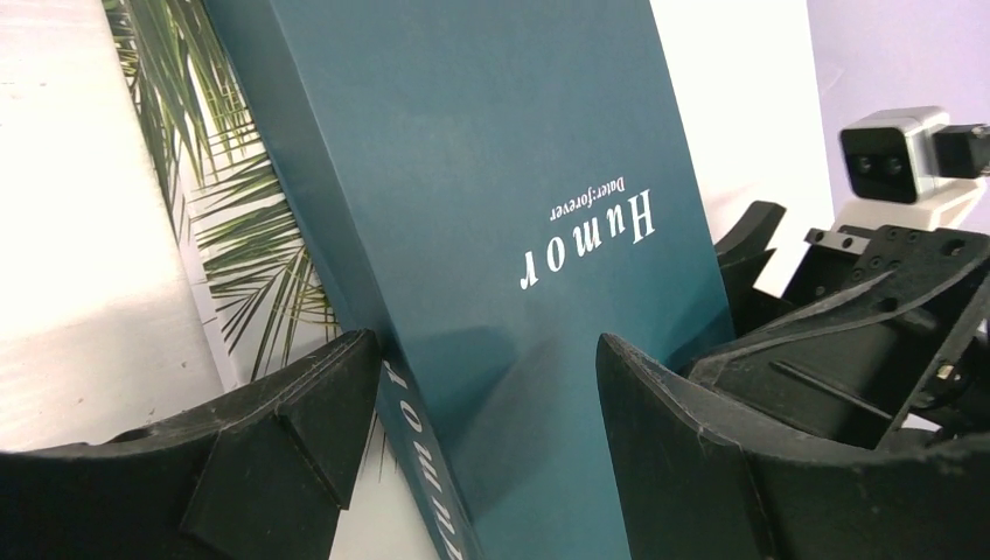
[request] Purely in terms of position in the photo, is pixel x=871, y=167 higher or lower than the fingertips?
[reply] Higher.
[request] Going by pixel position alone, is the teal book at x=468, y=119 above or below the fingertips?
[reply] Above.
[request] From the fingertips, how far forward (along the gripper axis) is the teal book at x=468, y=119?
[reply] 5.2 centimetres.
